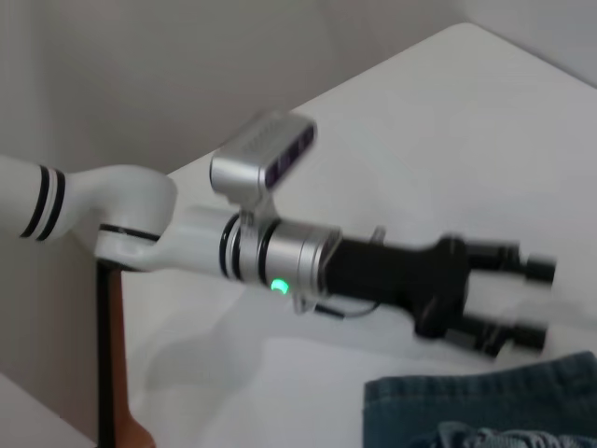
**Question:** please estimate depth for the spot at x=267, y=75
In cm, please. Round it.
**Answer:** Somewhere near 98 centimeters.

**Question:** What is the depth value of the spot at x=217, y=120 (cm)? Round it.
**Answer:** That's 101 centimeters.

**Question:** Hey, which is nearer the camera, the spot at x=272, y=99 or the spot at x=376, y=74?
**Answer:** It looks like the spot at x=376, y=74 is nearer.

